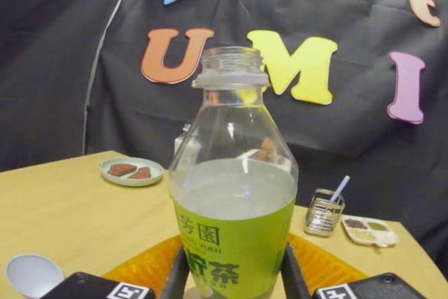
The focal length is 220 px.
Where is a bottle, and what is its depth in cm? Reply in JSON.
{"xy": [233, 187], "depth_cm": 9.0}
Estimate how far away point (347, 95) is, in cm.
62.8
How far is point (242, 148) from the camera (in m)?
0.093
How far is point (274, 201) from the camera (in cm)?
9.3
